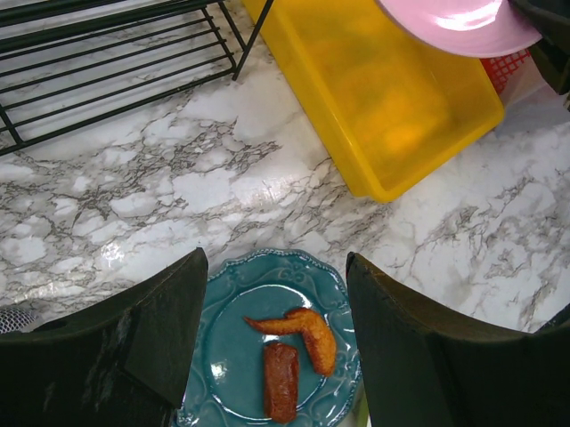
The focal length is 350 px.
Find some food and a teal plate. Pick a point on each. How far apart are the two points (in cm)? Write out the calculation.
Food: pixel (280, 356), depth: about 33.8 cm
Teal plate: pixel (270, 282), depth: about 35.8 cm
Offset across the image: about 6.9 cm
Depth offset = 35.8 - 33.8 = 2.0 cm
Total distance = sqrt(offset across the image^2 + depth offset^2) = sqrt(6.9^2 + 2.0^2) = 7.2 cm
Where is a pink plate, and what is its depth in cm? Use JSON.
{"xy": [479, 28], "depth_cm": 27.3}
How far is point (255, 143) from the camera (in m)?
0.382
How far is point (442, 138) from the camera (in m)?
0.485
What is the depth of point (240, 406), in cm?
33.2
